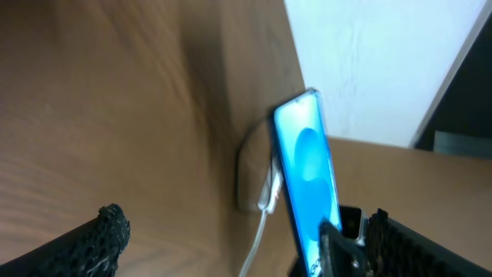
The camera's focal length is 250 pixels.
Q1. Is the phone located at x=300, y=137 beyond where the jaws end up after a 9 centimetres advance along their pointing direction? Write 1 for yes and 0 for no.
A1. 1

